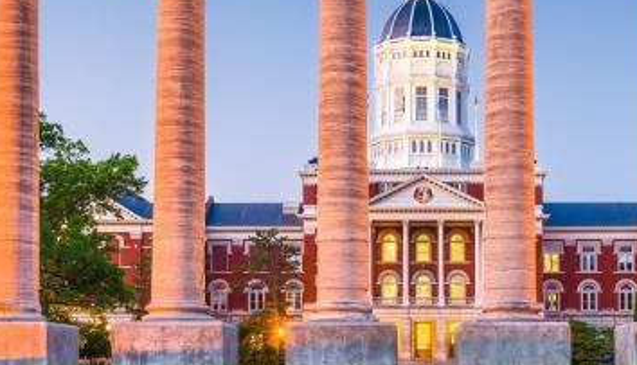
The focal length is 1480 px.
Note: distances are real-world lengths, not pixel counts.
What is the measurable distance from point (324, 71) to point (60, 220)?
34367 mm

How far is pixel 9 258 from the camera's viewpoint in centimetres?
4934

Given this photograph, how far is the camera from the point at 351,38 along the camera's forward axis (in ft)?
164

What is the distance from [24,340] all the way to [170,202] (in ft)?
21.4

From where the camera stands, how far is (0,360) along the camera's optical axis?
158 feet

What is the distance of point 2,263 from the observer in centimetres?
4927

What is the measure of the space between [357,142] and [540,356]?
943 cm

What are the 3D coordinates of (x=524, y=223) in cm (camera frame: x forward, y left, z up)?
(4971, -696, -141)

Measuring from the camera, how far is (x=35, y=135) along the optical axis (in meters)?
49.8

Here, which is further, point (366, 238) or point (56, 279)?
point (56, 279)

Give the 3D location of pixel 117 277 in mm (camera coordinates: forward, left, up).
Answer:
(78724, 10498, -4991)

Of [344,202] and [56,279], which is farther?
[56,279]

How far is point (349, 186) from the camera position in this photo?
49917mm

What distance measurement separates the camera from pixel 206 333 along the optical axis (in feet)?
161

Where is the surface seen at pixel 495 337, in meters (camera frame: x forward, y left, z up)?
(48.65, -5.84, -5.11)

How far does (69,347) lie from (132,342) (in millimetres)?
2595

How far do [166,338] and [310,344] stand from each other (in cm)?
474

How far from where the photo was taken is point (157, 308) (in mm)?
49985

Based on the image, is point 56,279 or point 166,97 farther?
point 56,279

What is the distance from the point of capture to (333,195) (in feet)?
163

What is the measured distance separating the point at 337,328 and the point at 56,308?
34.7 m
